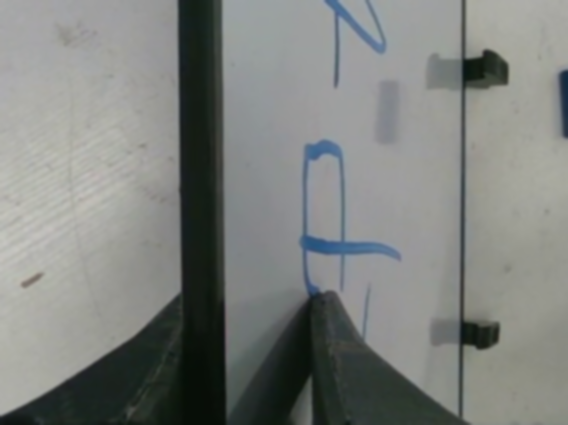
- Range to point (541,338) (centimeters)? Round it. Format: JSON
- {"result_cm": 41}
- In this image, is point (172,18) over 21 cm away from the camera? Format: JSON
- {"result": true}
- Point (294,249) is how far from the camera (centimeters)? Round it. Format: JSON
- {"result_cm": 14}
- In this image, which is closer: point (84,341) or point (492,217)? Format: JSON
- {"result": "point (84,341)"}
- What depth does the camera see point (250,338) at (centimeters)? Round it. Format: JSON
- {"result_cm": 12}
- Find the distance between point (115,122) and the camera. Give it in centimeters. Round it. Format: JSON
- {"result_cm": 35}
